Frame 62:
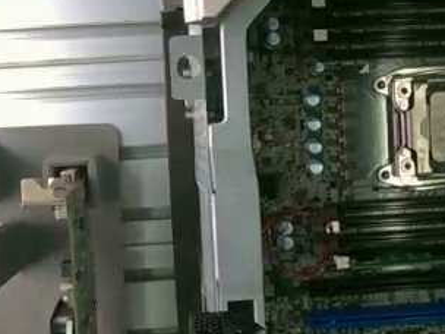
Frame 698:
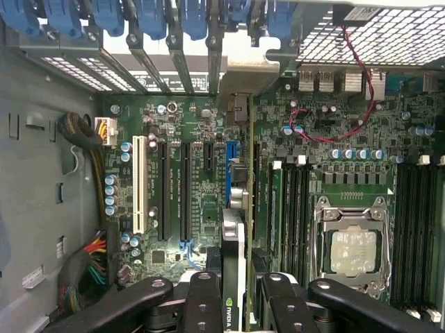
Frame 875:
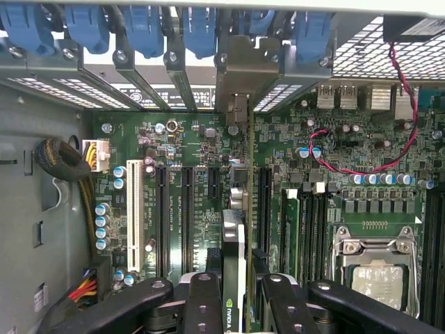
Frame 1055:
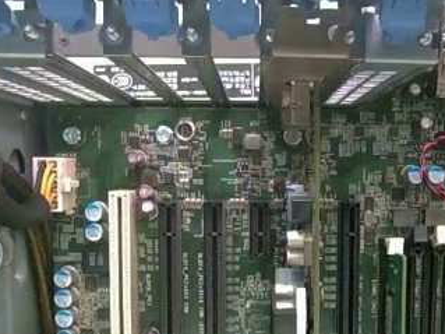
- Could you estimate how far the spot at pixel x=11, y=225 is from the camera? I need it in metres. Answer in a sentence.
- The camera is separated from the spot at pixel x=11, y=225 by 0.202 meters.
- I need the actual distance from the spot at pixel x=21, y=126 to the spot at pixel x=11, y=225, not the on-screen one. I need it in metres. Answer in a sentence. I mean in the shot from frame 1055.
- The direct distance between the spot at pixel x=21, y=126 and the spot at pixel x=11, y=225 works out to 0.062 meters.
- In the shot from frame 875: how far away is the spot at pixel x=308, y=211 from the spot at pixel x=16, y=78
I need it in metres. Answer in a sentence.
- The actual distance between the spot at pixel x=16, y=78 and the spot at pixel x=308, y=211 is close to 0.207 meters.
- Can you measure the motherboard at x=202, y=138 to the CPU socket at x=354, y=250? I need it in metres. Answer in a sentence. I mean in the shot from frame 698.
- The vector from the motherboard at x=202, y=138 to the CPU socket at x=354, y=250 has a length of 0.177 meters.
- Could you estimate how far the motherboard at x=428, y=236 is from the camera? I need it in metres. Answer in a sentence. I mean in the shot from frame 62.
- The distance from the camera to the motherboard at x=428, y=236 is 0.367 meters.
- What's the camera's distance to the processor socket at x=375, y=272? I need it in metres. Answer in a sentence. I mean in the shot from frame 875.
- Looking through the camera, the processor socket at x=375, y=272 is about 0.225 meters away.
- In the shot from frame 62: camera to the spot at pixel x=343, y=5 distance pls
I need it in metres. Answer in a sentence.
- The spot at pixel x=343, y=5 is at a depth of 0.351 meters.
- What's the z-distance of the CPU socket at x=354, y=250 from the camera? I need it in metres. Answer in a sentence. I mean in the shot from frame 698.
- The CPU socket at x=354, y=250 appears at a camera distance of 0.255 meters.
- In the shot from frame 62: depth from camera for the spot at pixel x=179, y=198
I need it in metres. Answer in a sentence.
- Measured from the camera, the spot at pixel x=179, y=198 is 0.358 meters away.
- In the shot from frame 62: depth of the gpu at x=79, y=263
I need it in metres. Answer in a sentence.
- Seen from the camera, the gpu at x=79, y=263 lies at a depth of 0.297 meters.
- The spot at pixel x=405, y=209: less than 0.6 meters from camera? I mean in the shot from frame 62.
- Yes.
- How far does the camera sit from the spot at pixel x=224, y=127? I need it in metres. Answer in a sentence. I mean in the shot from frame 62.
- Measured from the camera, the spot at pixel x=224, y=127 is 0.220 meters away.
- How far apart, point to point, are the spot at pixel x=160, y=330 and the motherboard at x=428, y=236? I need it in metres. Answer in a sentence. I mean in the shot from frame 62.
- The motherboard at x=428, y=236 lies at a distance from the spot at pixel x=160, y=330 of about 0.181 meters.
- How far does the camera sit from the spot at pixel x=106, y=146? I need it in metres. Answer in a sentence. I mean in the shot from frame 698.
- The spot at pixel x=106, y=146 is at a depth of 0.249 meters.
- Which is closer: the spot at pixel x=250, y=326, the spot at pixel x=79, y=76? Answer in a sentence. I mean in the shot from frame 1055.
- Measured from the camera, the closer of the spot at pixel x=250, y=326 and the spot at pixel x=79, y=76 is the spot at pixel x=79, y=76.
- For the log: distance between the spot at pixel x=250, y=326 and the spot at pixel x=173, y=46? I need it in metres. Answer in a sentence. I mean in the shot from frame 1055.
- The 3D distance between the spot at pixel x=250, y=326 and the spot at pixel x=173, y=46 comes to 0.149 meters.
